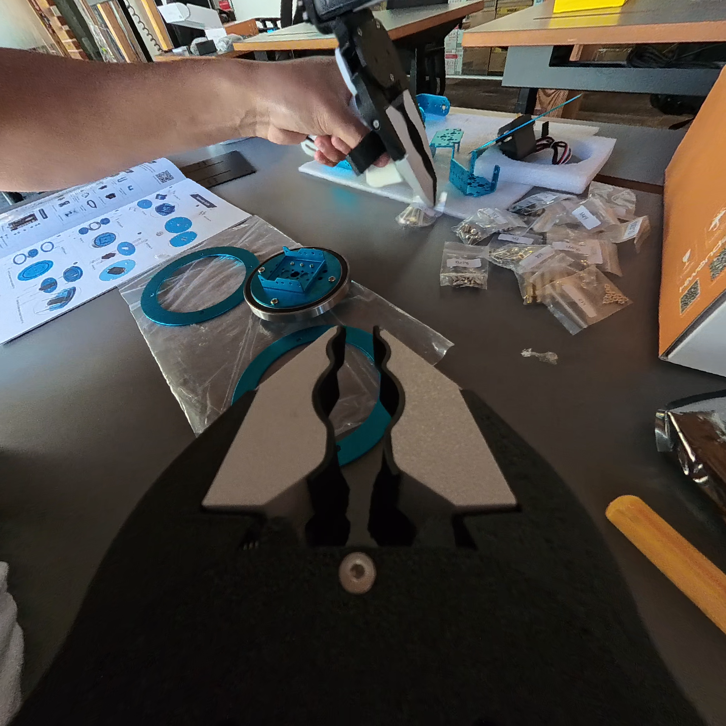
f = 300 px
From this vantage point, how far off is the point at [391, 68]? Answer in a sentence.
The point at [391, 68] sits 278 millimeters from the camera.
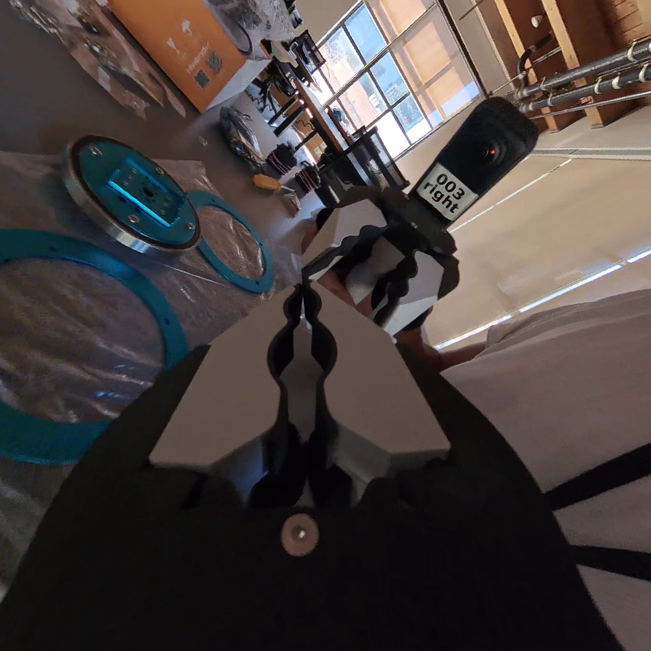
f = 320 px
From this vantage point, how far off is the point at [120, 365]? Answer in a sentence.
The point at [120, 365] sits 160 millimeters from the camera.
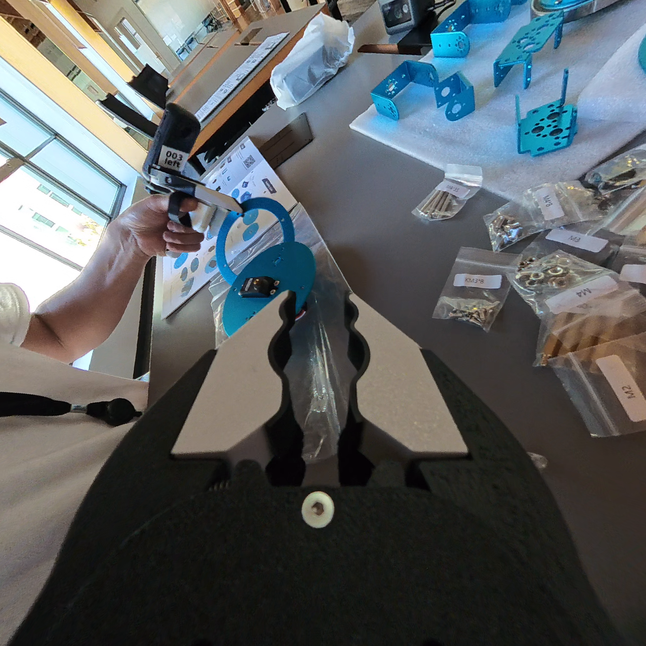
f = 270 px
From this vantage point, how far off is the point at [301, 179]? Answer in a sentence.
The point at [301, 179] sits 412 millimeters from the camera.
